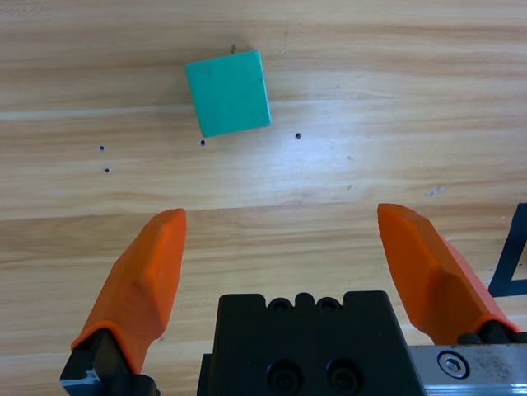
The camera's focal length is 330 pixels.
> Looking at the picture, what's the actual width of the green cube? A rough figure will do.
40 millimeters.
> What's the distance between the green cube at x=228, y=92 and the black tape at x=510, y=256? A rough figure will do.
294 millimeters.
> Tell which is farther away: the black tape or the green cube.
The black tape.
